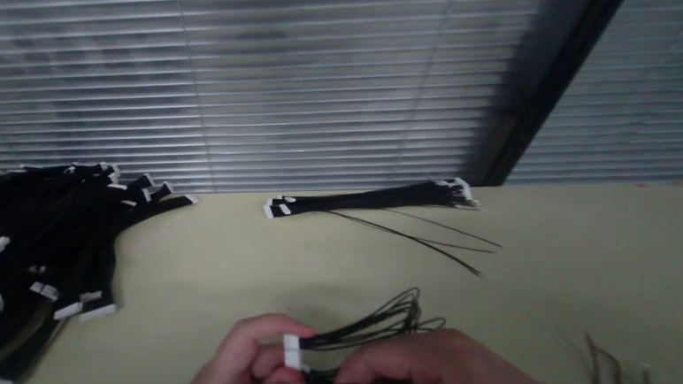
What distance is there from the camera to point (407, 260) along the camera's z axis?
37.9 centimetres

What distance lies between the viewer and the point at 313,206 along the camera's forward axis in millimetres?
482

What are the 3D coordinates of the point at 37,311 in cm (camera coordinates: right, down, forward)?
(-28.5, 15.6, 19.2)

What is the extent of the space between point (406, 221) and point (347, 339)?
316 millimetres

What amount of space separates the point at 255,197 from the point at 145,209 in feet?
0.633

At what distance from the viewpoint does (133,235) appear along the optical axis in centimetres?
33.2

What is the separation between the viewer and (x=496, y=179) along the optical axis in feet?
2.090

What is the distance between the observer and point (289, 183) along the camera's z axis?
1.797 feet

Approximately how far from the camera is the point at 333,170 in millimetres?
568

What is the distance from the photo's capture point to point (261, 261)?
325mm

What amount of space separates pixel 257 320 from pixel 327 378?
2.25 inches

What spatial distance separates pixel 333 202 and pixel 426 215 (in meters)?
0.139

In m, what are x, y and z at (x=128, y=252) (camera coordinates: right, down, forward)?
(-0.267, 0.104, 0.295)

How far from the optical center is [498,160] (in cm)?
61.5

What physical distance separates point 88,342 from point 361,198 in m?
0.447

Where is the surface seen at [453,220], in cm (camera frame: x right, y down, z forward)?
(15.3, 5.5, 49.3)

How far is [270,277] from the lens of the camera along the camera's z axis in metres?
0.305

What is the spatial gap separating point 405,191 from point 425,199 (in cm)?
3.4
